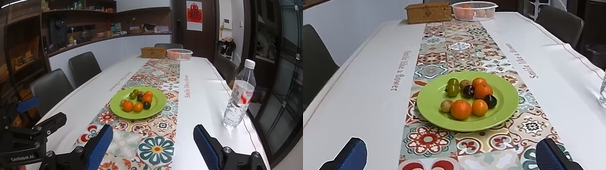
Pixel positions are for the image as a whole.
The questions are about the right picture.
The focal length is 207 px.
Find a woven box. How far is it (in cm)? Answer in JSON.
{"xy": [429, 13], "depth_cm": 110.9}
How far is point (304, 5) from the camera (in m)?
1.027
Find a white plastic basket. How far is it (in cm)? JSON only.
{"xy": [474, 10], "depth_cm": 104.5}
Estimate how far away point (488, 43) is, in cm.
77.6
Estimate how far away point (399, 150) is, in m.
0.346
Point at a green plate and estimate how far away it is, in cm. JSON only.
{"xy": [504, 111], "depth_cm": 39.3}
